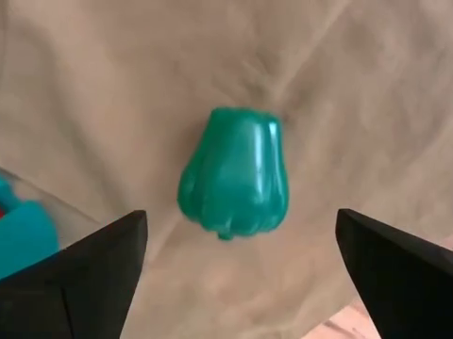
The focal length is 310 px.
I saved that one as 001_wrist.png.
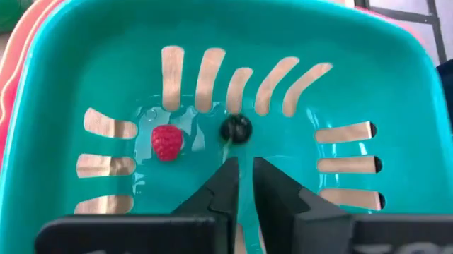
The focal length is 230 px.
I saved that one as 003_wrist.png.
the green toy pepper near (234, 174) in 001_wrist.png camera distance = 11.6cm.
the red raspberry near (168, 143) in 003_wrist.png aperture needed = 2.3cm.
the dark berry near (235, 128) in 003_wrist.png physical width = 2.7cm.
